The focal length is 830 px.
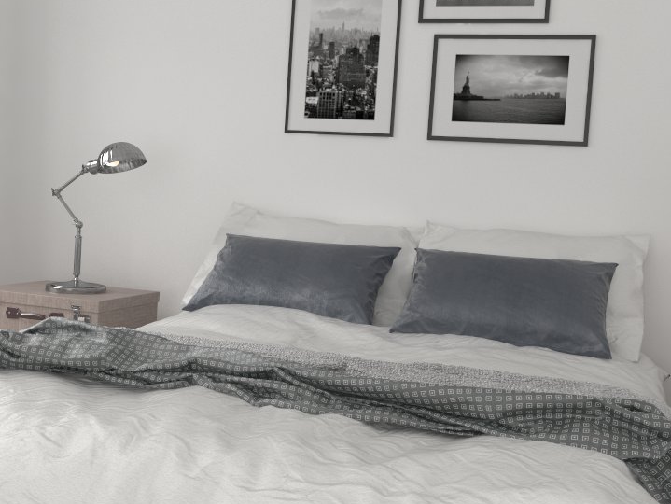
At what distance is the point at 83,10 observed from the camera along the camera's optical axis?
438 cm

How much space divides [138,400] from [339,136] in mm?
2163

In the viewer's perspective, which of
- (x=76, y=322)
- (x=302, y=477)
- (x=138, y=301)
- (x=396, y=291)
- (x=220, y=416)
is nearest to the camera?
(x=302, y=477)

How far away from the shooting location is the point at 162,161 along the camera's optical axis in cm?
427

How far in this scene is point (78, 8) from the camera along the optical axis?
4.39 meters

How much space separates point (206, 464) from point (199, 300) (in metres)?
1.78

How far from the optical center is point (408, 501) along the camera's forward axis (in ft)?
5.16

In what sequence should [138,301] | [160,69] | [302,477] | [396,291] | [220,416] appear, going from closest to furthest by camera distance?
[302,477] → [220,416] → [396,291] → [138,301] → [160,69]

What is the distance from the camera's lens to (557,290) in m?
3.10

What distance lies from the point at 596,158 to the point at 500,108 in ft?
1.58

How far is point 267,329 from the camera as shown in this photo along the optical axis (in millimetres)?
3091

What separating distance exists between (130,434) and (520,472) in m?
0.84

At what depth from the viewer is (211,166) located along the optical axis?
4186 mm

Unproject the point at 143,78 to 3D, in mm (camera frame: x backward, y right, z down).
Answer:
(-4286, -989, -892)

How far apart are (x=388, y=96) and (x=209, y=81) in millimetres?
937

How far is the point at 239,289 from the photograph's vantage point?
341 cm

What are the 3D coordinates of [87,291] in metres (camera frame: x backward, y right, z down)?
(-3.79, -1.13, 0.18)

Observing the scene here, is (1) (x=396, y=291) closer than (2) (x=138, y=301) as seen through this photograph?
Yes

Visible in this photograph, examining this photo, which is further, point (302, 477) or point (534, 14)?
point (534, 14)

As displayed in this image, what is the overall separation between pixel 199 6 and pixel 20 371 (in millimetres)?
2458

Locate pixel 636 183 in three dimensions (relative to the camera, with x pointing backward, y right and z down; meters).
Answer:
(-3.56, 1.31, -0.30)

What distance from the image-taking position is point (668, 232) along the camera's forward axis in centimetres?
353

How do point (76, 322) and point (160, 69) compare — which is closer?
point (76, 322)
